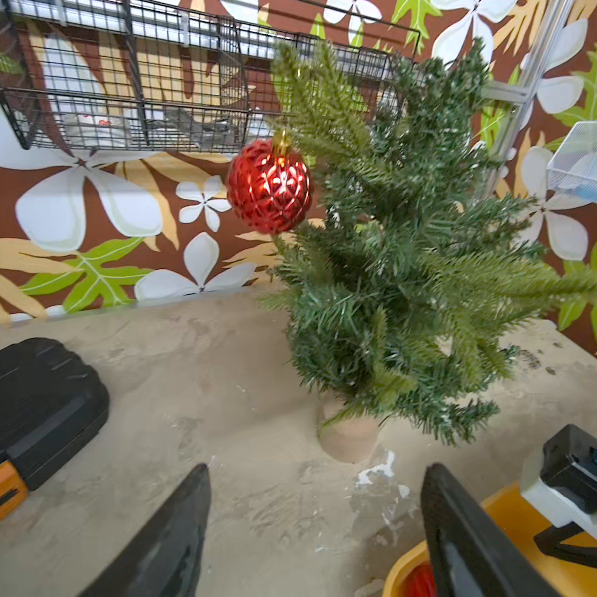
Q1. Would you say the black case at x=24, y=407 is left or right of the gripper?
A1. left

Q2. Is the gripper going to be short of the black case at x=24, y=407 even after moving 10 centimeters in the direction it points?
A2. yes

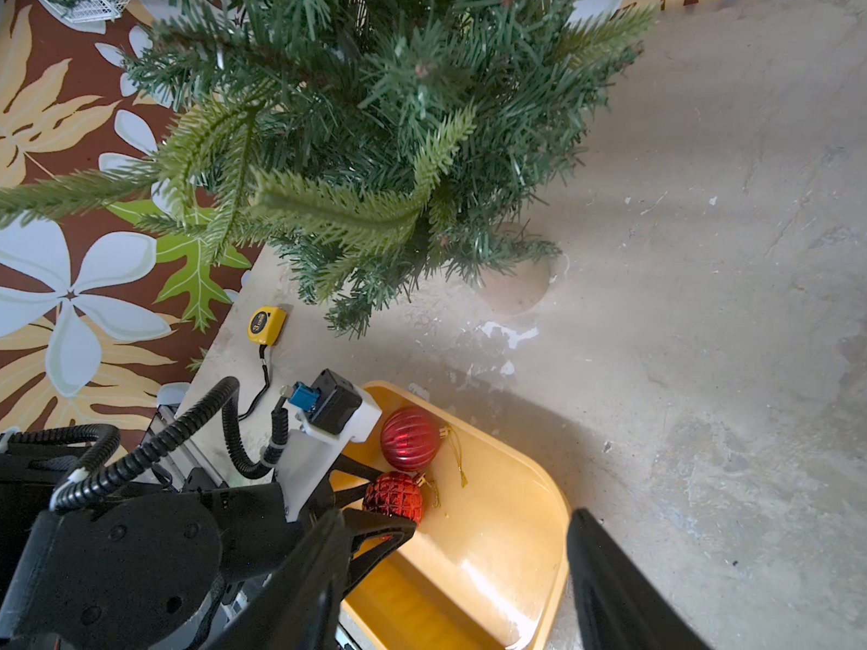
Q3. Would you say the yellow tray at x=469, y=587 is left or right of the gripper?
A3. right

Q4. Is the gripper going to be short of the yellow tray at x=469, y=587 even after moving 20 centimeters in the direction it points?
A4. no

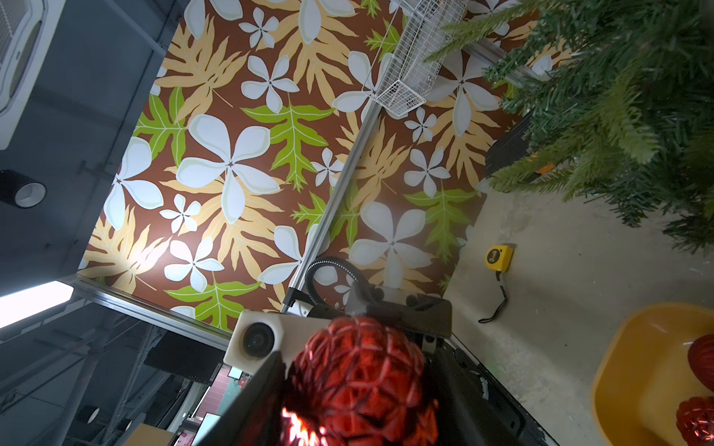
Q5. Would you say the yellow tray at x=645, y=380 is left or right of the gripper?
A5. right

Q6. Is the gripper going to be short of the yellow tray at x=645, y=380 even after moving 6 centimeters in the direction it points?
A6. yes

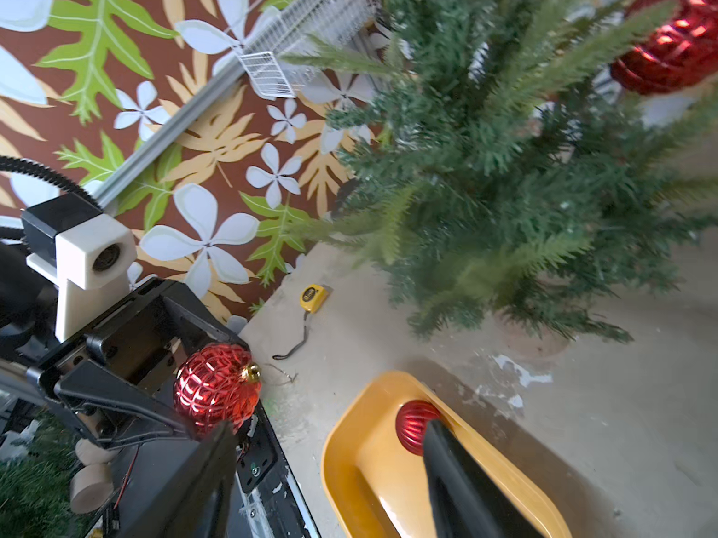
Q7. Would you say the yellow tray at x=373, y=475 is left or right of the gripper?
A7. right

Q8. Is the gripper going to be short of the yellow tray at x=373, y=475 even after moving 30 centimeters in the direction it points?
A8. no

